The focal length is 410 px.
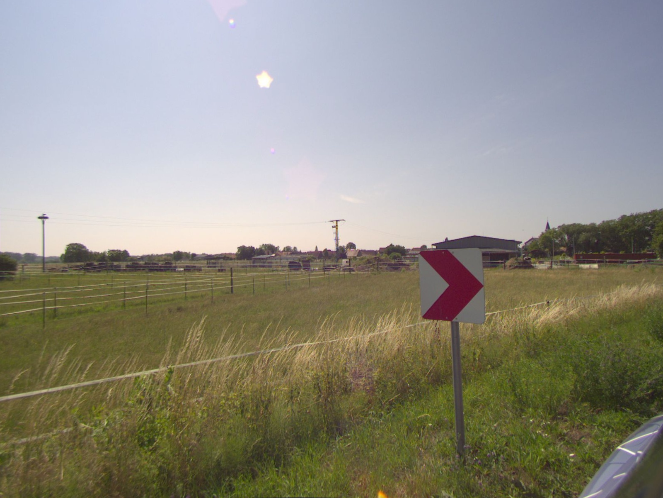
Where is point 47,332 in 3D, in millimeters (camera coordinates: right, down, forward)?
(-10527, 2967, 14510)

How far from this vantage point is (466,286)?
113ft

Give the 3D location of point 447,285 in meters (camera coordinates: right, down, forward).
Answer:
(10.04, 3.00, 36.68)

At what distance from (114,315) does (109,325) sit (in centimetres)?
462

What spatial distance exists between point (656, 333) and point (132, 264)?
81.1 metres

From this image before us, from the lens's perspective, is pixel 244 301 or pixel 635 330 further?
pixel 244 301

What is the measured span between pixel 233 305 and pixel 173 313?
3538 mm

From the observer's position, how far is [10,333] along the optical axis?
1526cm

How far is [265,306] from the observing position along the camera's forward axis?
20902 mm

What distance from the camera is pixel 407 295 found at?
2744 centimetres

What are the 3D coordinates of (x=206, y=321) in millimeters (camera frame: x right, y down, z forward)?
(-5559, 3082, 17866)

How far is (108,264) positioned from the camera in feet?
244

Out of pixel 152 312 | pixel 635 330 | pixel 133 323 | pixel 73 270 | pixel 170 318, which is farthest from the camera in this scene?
pixel 73 270

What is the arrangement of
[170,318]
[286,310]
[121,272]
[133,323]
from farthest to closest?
[121,272] → [286,310] → [170,318] → [133,323]

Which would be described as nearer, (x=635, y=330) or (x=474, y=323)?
(x=635, y=330)

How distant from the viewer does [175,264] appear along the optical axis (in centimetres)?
7694

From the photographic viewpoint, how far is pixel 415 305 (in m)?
21.6

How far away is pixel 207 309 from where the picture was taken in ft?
67.6

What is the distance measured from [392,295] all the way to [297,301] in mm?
6915

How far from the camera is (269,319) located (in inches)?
678

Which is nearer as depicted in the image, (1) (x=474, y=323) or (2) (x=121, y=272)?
(1) (x=474, y=323)

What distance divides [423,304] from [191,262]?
60917mm

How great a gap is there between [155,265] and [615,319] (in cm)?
7713
